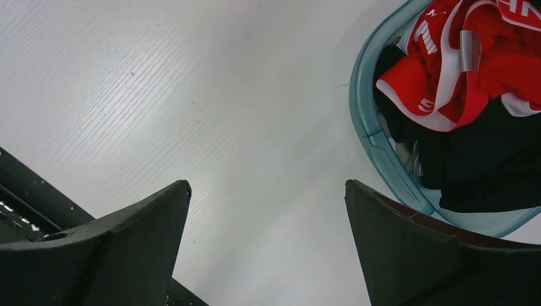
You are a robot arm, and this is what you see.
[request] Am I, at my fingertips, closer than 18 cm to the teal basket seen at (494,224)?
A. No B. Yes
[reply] A
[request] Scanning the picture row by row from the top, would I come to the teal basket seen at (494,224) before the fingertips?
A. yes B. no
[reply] B
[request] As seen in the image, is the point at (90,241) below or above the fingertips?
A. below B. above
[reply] A
